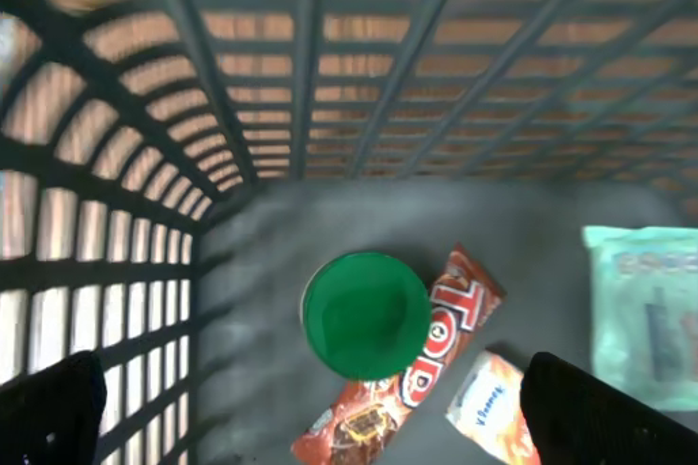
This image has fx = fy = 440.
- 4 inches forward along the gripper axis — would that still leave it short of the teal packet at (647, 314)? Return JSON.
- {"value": true}
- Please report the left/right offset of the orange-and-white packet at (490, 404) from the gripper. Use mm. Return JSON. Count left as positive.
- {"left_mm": -113}
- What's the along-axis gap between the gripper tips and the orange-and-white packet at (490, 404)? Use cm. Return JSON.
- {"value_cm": 12.4}
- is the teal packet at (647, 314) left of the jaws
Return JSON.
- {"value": false}
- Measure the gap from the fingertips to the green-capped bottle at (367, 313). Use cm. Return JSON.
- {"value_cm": 12.7}
